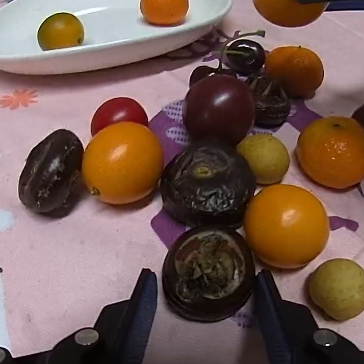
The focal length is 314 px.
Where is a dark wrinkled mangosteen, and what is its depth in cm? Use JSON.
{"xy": [208, 273], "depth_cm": 11.1}
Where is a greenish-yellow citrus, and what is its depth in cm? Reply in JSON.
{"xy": [60, 30], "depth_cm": 19.5}
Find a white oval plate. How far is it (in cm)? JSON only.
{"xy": [16, 55], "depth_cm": 16.6}
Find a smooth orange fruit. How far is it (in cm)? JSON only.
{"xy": [275, 0], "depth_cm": 12.1}
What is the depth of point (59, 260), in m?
0.128
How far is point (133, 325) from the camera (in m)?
0.087
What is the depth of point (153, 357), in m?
0.108
